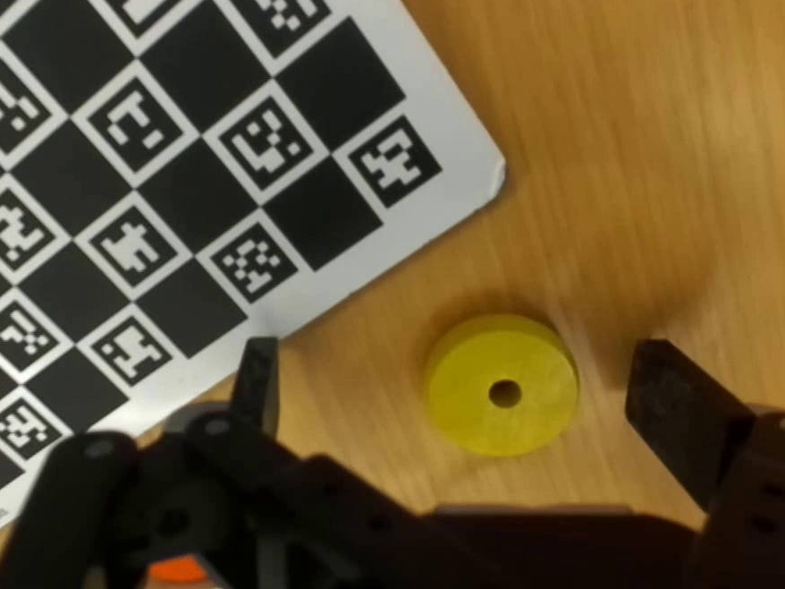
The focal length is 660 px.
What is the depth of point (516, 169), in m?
0.15
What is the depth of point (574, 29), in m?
0.14
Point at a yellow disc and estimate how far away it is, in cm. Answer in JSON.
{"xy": [499, 419], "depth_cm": 15.9}
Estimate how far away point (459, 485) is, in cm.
17.9
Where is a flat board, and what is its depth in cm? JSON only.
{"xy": [71, 187], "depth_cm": 14.6}
